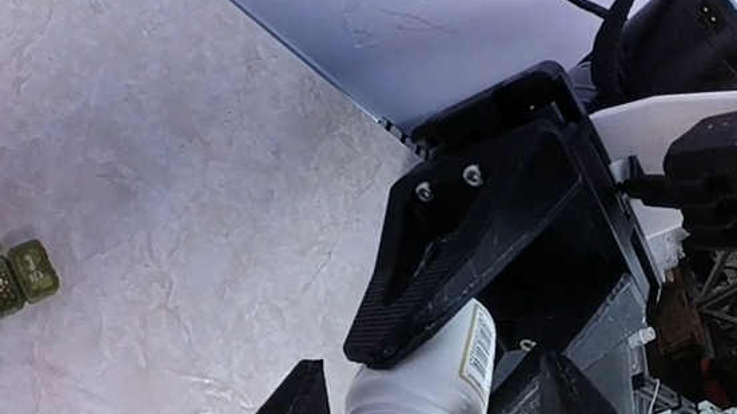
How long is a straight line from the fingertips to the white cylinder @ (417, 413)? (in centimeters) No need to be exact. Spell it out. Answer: one centimetre
